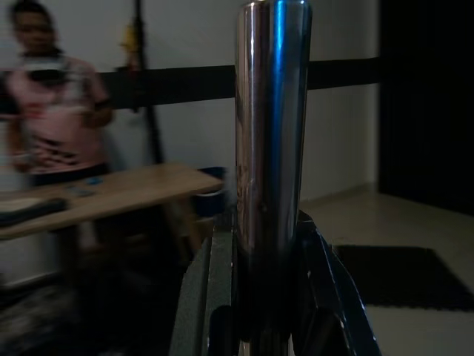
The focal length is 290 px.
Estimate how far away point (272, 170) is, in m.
0.068
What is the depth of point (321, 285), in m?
0.066
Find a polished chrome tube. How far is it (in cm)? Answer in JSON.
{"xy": [274, 31], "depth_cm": 6.4}
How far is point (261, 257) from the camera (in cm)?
7.5
